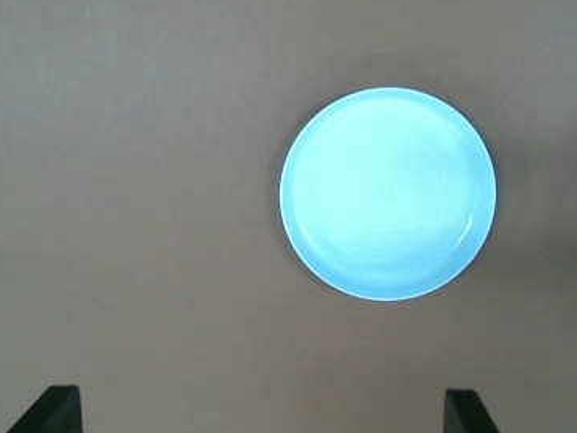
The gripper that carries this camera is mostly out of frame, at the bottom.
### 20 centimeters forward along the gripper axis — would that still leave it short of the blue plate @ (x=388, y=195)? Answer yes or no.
Yes.

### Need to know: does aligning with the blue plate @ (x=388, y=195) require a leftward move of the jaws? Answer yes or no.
No.

